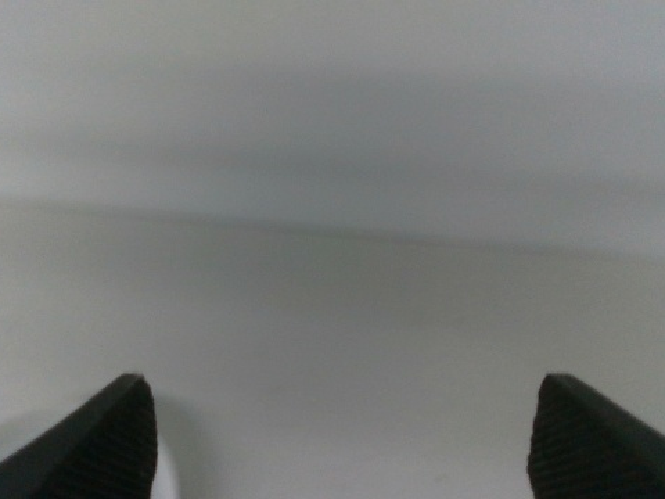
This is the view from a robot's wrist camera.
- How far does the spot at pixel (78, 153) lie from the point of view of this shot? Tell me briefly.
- Close to 0.592m.
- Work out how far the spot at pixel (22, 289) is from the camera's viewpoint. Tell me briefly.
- 0.578m.
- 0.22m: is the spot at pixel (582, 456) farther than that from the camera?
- nope
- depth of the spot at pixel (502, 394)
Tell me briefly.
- Somewhere near 0.470m.
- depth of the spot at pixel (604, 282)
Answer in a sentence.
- It's about 0.543m away.
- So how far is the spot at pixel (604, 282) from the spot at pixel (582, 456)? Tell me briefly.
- About 0.480m.
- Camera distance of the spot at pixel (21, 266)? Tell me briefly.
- 0.599m.
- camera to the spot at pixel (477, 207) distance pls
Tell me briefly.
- Maybe 0.564m.
